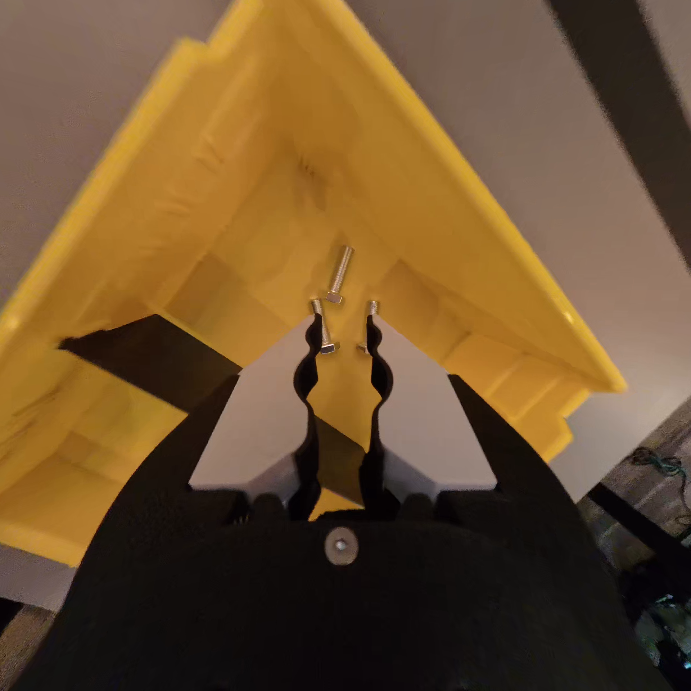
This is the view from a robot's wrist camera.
Query: In this picture, how far from the camera is the surface at (304, 178)?
[a] 303 mm
[b] 176 mm
Result: b
Query: What's the depth of the surface at (456, 78) in this frame?
[a] 120 mm
[b] 262 mm
[c] 81 mm
[d] 177 mm
Result: d
Query: Let me know the depth of the surface at (594, 122).
[a] 58 mm
[b] 366 mm
[c] 107 mm
[d] 198 mm
Result: d
Query: Tell me how far into the scene the surface at (290, 466) sits, measured from the camera.
[a] 68 mm
[b] 145 mm
Result: a
Query: Estimate the real-world distance between the surface at (337, 44) and the surface at (594, 122).
[a] 389 mm
[b] 217 mm
Result: b
